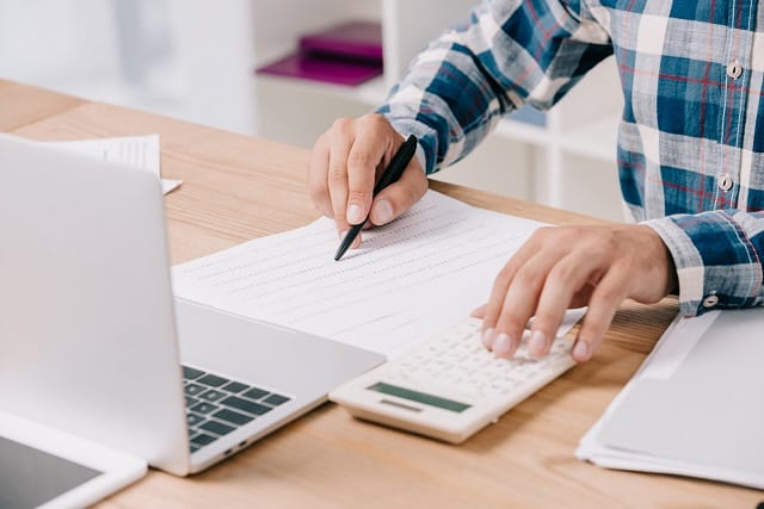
Input: Depth reading at the pen at (380, 186) in m?
Output: approx. 1.60 meters
Input: Guess the length of the white calculator at (451, 385). Measure in m.
Output: approx. 0.18 meters
Input: What is the longest measurement of the paper document at (369, 277) in m?
Output: approx. 0.31 meters
Input: Longest side of the pen at (380, 186) — how long in m?
Output: approx. 0.13 meters
Input: whats closer to the camera the laptop keyboard at (222, 405) or the paper document at (369, 277)
Output: the laptop keyboard
